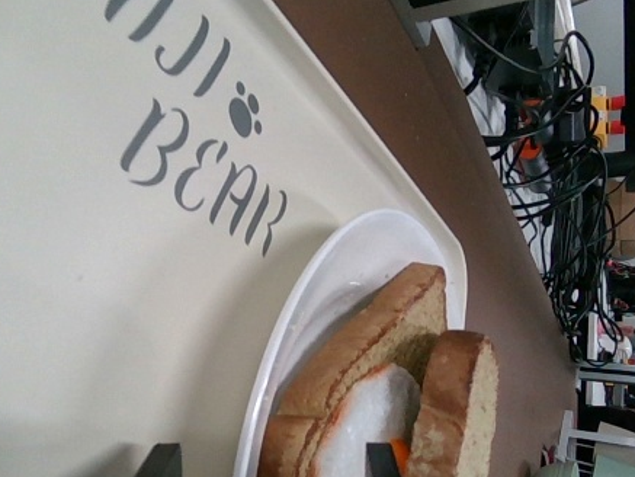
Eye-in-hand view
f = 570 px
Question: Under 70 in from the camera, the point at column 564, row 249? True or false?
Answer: true

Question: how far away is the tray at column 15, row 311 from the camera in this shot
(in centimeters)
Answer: 12.9 cm.

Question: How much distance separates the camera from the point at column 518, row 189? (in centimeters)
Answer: Maybe 67.7 cm.

